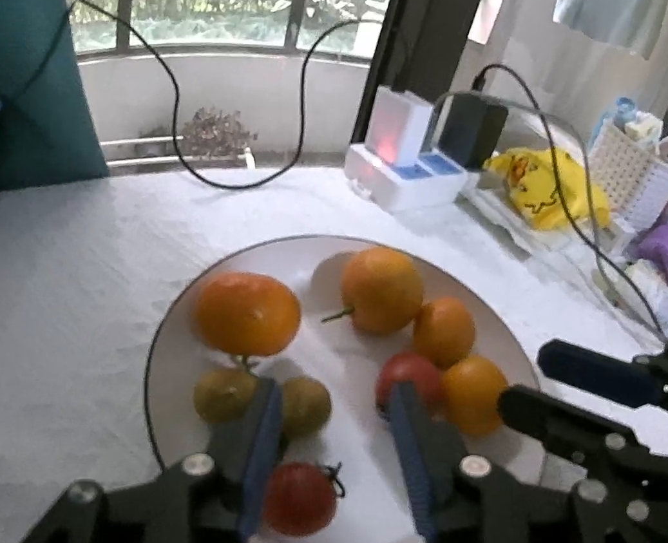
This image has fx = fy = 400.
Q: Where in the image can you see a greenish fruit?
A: 308,402
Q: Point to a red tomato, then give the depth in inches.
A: 300,498, 4.5in
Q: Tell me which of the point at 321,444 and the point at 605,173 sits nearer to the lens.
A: The point at 321,444.
